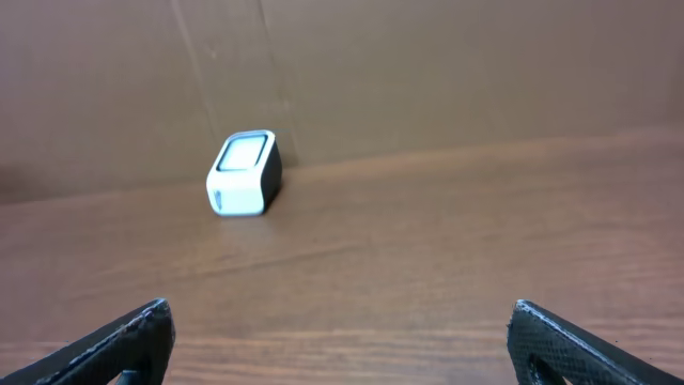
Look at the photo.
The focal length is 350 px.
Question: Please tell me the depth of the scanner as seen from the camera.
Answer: 49.8 cm.

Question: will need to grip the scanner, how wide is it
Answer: 11.1 cm.

